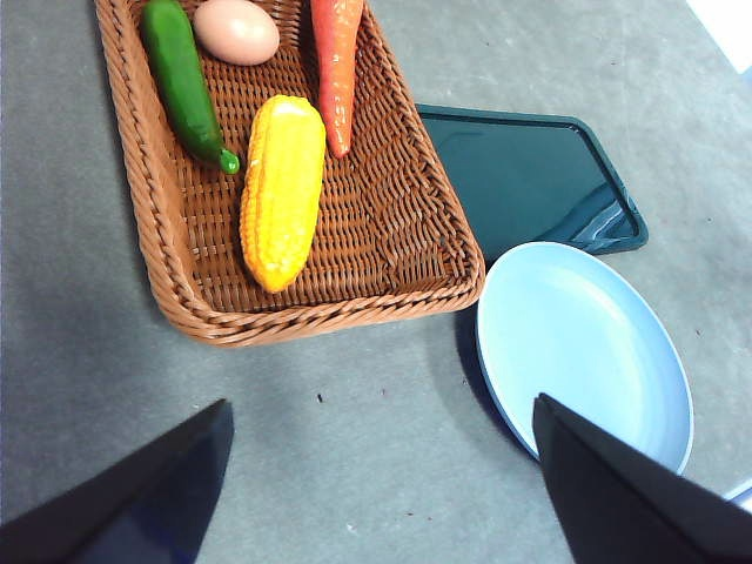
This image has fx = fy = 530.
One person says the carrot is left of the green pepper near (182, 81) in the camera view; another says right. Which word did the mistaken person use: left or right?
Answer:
Left.
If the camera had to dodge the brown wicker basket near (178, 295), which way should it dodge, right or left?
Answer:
Right.
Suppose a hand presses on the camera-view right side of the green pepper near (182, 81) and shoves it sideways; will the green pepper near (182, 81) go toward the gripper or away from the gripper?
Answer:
Away from the gripper.
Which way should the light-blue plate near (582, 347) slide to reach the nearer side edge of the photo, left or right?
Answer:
Right.
